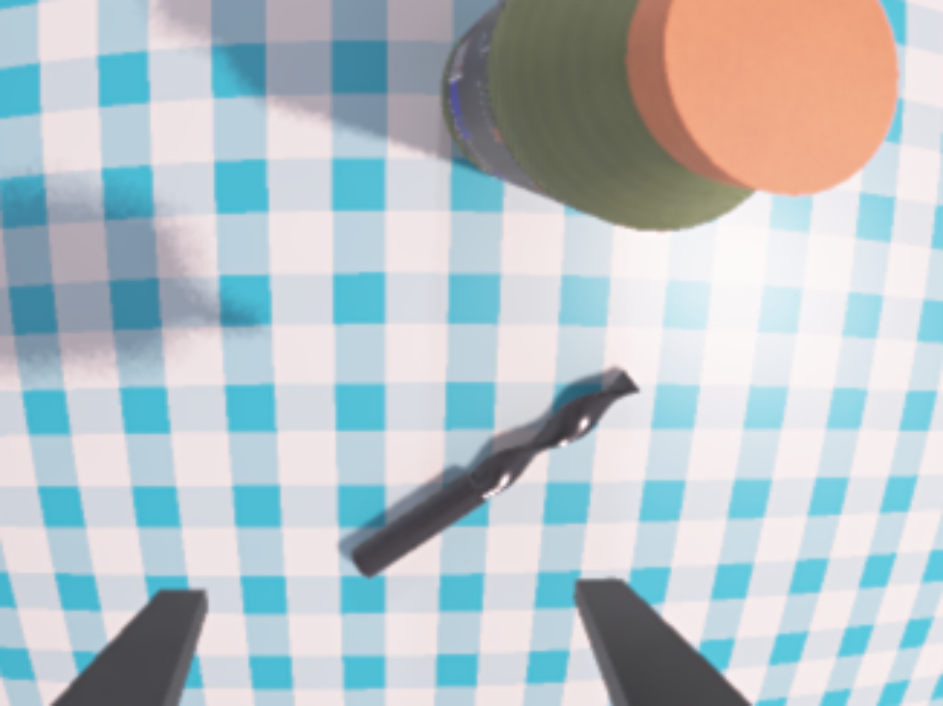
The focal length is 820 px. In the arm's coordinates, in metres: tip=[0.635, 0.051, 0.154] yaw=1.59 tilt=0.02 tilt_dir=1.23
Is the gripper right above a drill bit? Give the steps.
Drill bit: at (484, 481)
Going straight down, the gripper lands at: (377, 380)
Offset right in the image ≈ 0.030 m
Offset up in the image ≈ -0.030 m
Image right, in the arm's axes = (cos(yaw), sin(yaw)) = (cos(1.59), sin(1.59)) = (-0.019, 1.000)
Image up, in the arm's axes = (-sin(yaw), cos(yaw)) = (-1.000, -0.019)
Move = offset right × image right + offset up × image up = 0.030 × (-0.019, 1.000) + (-0.030) × (-1.000, -0.019) = (0.029, 0.031) m
New position = tip + move = (0.635, 0.051) + (0.029, 0.031) = (0.664, 0.082) m
Distance to move = √(0.029² + 0.031²) = 0.042 m
Lined up (within 0.02 m)? 0.042 ≥ 0.02, so no
